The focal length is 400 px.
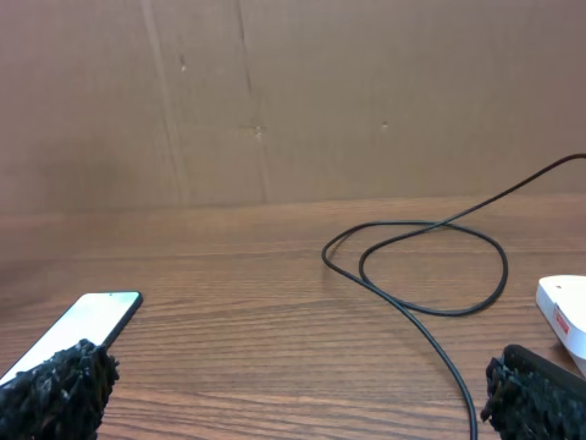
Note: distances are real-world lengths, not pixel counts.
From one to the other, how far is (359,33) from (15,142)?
0.604 meters

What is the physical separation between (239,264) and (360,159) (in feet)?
0.818

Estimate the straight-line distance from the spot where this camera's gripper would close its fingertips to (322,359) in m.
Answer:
0.259

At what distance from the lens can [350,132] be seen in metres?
0.588

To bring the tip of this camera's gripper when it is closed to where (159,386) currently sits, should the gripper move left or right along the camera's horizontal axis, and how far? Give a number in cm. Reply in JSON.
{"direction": "left", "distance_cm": 11.4}

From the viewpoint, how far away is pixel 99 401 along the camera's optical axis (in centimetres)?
9.2

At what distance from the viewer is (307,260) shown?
19.09 inches

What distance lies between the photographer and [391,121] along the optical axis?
57.2 centimetres

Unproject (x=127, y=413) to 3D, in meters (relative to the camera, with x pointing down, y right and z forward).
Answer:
(0.152, -0.129, 0.313)

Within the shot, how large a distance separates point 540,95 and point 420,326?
1.288 ft

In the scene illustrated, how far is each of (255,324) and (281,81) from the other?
1.168 feet

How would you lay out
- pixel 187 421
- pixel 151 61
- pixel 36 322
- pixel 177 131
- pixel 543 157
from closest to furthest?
1. pixel 187 421
2. pixel 36 322
3. pixel 543 157
4. pixel 151 61
5. pixel 177 131

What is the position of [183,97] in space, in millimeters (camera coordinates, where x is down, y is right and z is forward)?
(-188, -166, 609)

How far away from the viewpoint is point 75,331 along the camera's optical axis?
401 mm

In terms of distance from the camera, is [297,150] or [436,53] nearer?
[436,53]

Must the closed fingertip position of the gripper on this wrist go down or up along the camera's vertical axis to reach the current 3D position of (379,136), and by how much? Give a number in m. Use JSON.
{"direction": "up", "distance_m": 0.159}

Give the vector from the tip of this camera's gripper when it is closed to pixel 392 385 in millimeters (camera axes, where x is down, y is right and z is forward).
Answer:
(94, 74, 209)

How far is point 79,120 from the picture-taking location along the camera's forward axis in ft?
2.152

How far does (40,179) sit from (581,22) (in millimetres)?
866

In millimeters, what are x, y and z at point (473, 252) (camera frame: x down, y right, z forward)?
(38, 210, 454)

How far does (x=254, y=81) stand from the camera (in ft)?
1.908

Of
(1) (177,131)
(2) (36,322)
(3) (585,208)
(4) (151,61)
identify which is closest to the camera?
(2) (36,322)

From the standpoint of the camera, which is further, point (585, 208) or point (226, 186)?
point (226, 186)

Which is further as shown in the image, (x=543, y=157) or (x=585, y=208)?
(x=543, y=157)

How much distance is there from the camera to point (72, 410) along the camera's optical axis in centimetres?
8.3

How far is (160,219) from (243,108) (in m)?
0.226

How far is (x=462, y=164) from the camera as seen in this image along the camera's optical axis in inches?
22.81
